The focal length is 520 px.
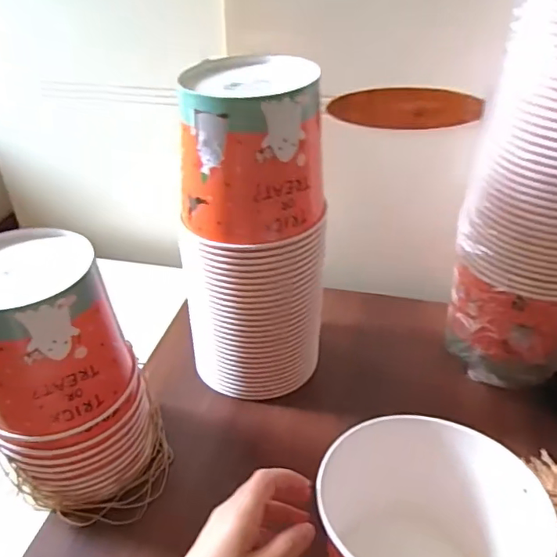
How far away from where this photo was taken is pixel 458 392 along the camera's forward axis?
66.8cm

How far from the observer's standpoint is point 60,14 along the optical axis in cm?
108.1

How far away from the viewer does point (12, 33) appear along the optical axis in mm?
999

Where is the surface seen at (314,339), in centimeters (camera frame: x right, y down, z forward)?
(4.4, 8.3, 67.3)

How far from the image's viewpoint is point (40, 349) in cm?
40.9

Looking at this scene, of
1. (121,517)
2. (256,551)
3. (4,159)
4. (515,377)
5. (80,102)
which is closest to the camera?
(256,551)

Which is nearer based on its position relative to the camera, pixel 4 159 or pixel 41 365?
pixel 41 365

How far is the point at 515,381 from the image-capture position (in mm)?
649

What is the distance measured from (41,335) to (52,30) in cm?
88.3

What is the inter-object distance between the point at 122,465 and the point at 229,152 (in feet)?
1.073

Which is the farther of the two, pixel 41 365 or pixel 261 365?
pixel 261 365

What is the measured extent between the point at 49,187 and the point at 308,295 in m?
0.751

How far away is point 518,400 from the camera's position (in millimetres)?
642

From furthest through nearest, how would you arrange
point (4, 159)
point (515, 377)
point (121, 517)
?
point (4, 159) > point (515, 377) > point (121, 517)

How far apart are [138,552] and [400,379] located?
1.297ft

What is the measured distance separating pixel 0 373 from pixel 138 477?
7.69 inches

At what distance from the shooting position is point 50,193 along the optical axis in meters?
1.127

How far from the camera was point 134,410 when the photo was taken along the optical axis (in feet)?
1.710

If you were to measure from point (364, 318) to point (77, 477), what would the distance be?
0.437 meters

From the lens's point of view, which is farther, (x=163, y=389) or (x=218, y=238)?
(x=163, y=389)

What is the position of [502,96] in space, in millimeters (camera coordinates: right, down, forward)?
(220, -173, 582)

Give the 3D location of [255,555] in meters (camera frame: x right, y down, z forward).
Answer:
(-0.016, 0.187, 0.326)

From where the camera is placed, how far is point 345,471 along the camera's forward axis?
485mm
